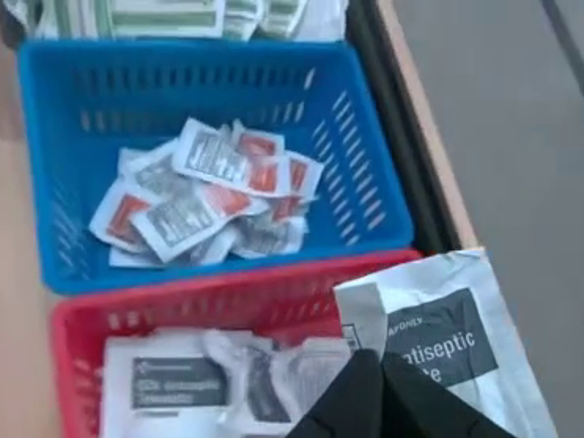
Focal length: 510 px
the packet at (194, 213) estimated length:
5.2 cm
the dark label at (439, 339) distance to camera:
11.1 cm
